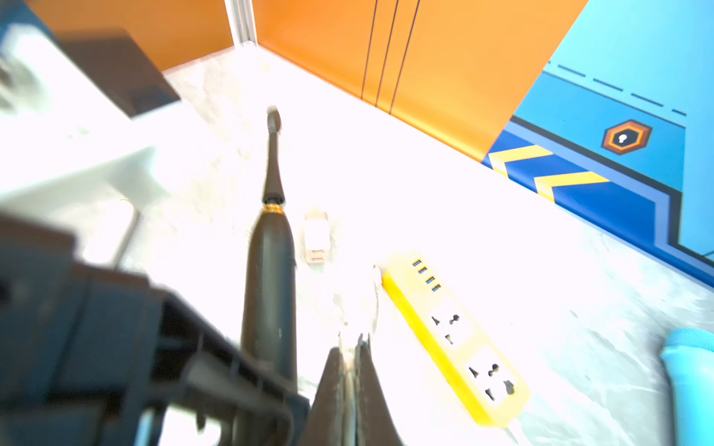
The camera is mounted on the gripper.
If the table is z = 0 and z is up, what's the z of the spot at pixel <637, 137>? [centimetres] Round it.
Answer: 11 centimeters
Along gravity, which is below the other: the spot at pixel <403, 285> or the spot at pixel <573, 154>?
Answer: The spot at pixel <403, 285>
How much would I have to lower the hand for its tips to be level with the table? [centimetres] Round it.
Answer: 17 centimeters
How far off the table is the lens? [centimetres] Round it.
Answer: 28 centimeters
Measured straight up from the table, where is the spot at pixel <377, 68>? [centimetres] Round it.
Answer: 5 centimeters
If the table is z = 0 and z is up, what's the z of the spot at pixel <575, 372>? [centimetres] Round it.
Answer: 0 centimeters
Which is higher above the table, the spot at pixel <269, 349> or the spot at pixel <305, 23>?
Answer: The spot at pixel <269, 349>
